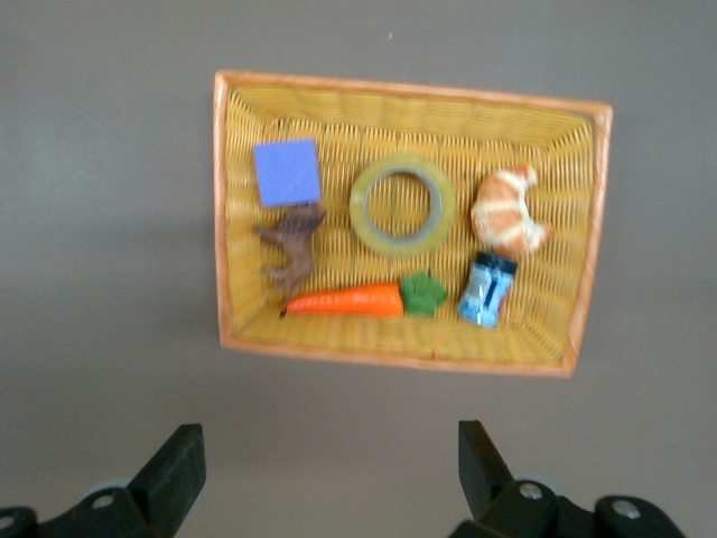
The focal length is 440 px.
[request] Would the tape overhang the gripper more than the yellow basket seen at [468, 131] does?
[reply] No
[request] If the arm's fingers were set just wide enough for the yellow basket seen at [468, 131], would they be too wide for the tape?
[reply] Yes
[request] Suppose the left side of the image were blacked out. Would the part of the yellow basket seen at [468, 131] be hidden?
[reply] No
